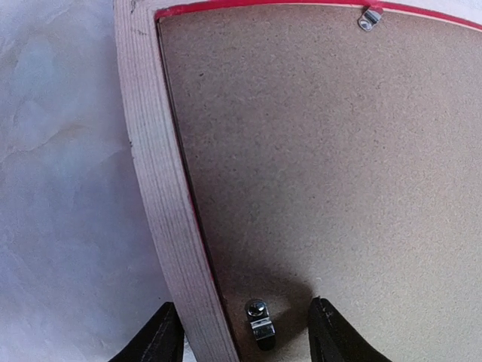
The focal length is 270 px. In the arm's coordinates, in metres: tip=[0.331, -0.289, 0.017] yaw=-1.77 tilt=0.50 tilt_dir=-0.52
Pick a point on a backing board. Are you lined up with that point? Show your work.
Backing board: at (324, 151)
Where the gripper would land: (242, 306)
Error right in the image ≈ 0.035 m
Error up in the image ≈ 0.062 m
Image right, in the arm's axes = (cos(yaw), sin(yaw)) = (cos(-1.77), sin(-1.77)) = (-0.198, -0.980)
Image up, in the arm's axes = (-sin(yaw), cos(yaw)) = (0.980, -0.198)
Move = error right × image right + error up × image up = 0.035 × (-0.198, -0.980) + 0.062 × (0.980, -0.198) = (0.054, -0.047) m
Goal = tip + move = (0.331, -0.289) + (0.054, -0.047) = (0.385, -0.336) m
Distance to move = √(0.054² + (-0.047)²) = 0.072 m
Lined up (within 0.02 m)? 0.072 ≥ 0.02, so no
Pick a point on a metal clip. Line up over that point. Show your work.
Metal clip: at (260, 324)
Where the gripper would land: (242, 306)
Error right in the image ≈ 0.007 m
Error up in the image ≈ -0.010 m
Image right, in the arm's axes = (cos(yaw), sin(yaw)) = (cos(-1.77), sin(-1.77)) = (-0.198, -0.980)
Image up, in the arm's axes = (-sin(yaw), cos(yaw)) = (0.980, -0.198)
Move = error right × image right + error up × image up = 0.007 × (-0.198, -0.980) + (-0.010) × (0.980, -0.198) = (-0.011, -0.005) m
Goal = tip + move = (0.331, -0.289) + (-0.011, -0.005) = (0.320, -0.294) m
Distance to move = √((-0.011)² + (-0.005)²) = 0.012 m
Lined up before the move (within 0.02 m)? 0.012 < 0.02, so yes
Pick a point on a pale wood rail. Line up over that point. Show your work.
Pale wood rail: at (162, 188)
Where the gripper would land: (242, 306)
Error right in the image ≈ -0.028 m
Error up in the image ≈ 0.048 m
Image right, in the arm's axes = (cos(yaw), sin(yaw)) = (cos(-1.77), sin(-1.77)) = (-0.198, -0.980)
Image up, in the arm's axes = (-sin(yaw), cos(yaw)) = (0.980, -0.198)
Move = error right × image right + error up × image up = -0.028 × (-0.198, -0.980) + 0.048 × (0.980, -0.198) = (0.053, 0.018) m
Goal = tip + move = (0.331, -0.289) + (0.053, 0.018) = (0.384, -0.271) m
Distance to move = √(0.053² + 0.018²) = 0.056 m
Lined up before the move (within 0.02 m)? 0.056 ≥ 0.02, so no
